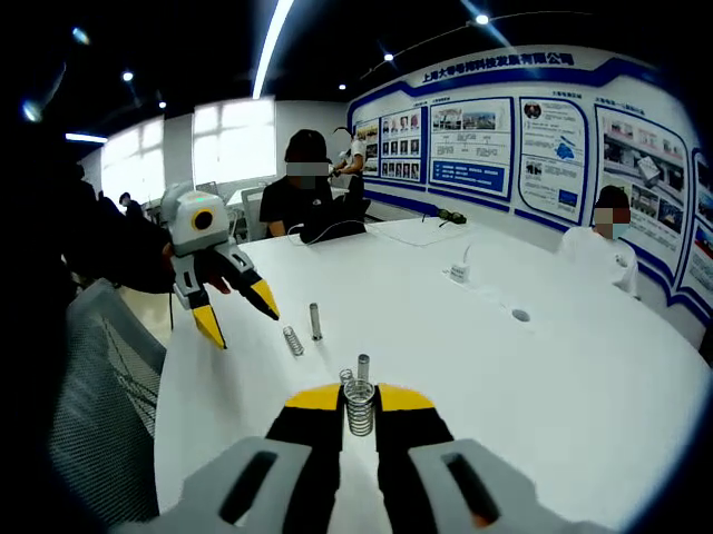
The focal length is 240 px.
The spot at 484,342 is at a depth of 12.2 inches.
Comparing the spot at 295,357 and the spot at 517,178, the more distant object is the spot at 517,178.
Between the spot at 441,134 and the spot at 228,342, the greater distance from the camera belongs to the spot at 441,134.
